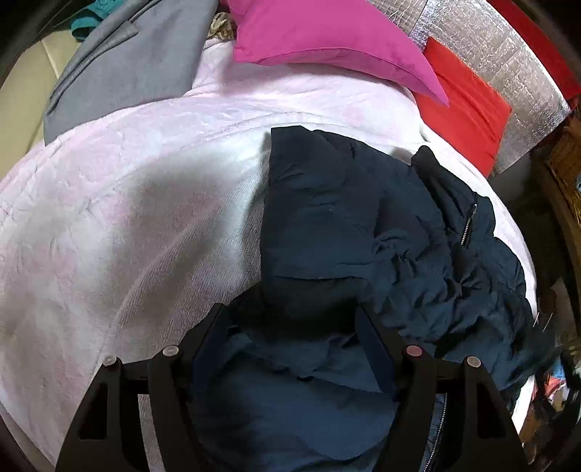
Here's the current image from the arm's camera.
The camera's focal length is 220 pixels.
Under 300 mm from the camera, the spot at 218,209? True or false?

true

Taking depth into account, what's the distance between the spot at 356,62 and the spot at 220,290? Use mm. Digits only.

329

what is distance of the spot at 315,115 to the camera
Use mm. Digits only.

283

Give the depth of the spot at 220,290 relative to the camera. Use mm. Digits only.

149

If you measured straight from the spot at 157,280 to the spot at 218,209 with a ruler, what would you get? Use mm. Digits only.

74

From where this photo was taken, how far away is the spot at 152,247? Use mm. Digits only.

146

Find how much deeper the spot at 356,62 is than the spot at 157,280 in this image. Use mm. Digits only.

82

